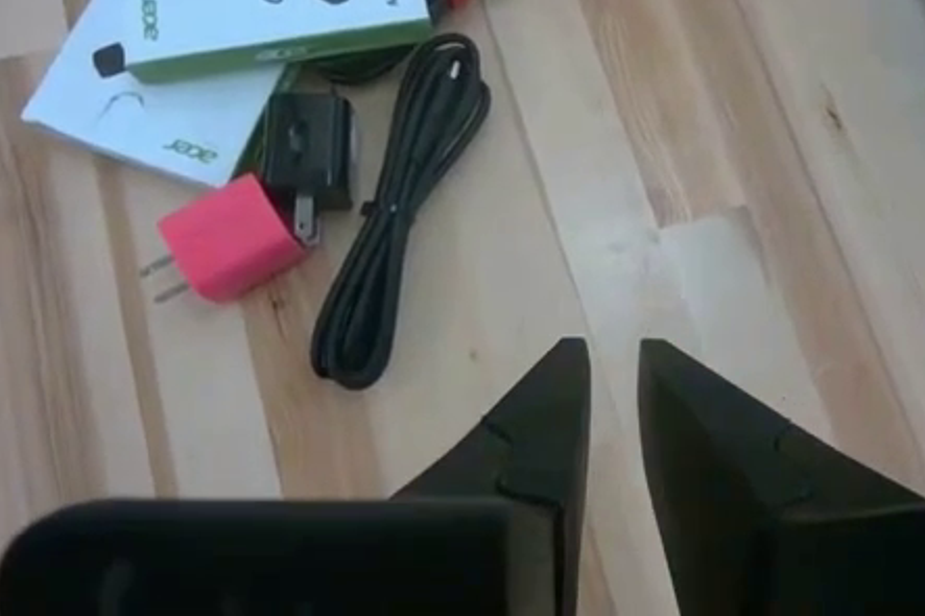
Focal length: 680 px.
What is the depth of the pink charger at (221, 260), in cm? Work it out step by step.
True size ≈ 3.8 cm
Endpoints: (190, 205), (241, 294)
Size in the image = √((241 - 190)² + (294 - 205)²) = 103 px
Distance = focal length × true size / size in the image = 680 × 3.8 / 103 = 25.1 cm
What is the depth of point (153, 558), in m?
0.036
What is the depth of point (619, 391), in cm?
28.3
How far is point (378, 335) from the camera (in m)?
0.261
